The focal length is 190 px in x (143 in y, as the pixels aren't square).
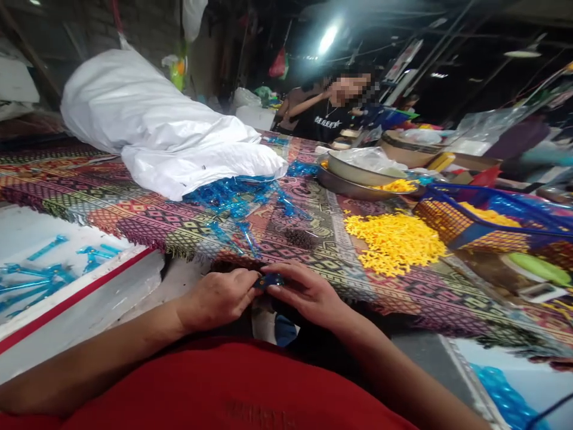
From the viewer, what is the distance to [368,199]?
0.76 metres

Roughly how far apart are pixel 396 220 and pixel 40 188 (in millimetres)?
965

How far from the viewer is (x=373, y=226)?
0.60 meters

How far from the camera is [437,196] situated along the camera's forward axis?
2.313 feet

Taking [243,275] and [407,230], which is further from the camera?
[407,230]

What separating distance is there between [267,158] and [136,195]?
0.40m

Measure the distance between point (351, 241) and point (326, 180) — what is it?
0.33 metres

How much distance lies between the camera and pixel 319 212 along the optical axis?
619 mm

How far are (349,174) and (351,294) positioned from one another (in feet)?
1.49

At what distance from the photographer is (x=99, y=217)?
30.8 cm

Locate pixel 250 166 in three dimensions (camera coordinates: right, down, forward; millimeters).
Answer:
(-107, -191, 551)

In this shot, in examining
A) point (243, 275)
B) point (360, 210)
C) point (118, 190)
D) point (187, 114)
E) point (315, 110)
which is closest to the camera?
point (243, 275)

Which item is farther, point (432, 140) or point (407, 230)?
point (432, 140)

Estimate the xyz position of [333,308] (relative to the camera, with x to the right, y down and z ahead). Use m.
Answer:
(0.052, 0.151, 0.257)

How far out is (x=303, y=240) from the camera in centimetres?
46.9

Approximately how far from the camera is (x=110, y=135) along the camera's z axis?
13.37 inches

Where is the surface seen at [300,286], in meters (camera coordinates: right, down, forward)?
(0.015, 0.129, 0.272)

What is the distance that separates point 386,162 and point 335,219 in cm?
29.2

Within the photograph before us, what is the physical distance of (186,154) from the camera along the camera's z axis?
1.429 feet

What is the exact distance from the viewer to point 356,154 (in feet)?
2.23

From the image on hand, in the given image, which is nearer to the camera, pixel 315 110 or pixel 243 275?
pixel 243 275

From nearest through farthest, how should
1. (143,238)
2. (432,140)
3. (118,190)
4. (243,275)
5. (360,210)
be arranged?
(243,275) < (143,238) < (118,190) < (360,210) < (432,140)

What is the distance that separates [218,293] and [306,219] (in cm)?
39.0
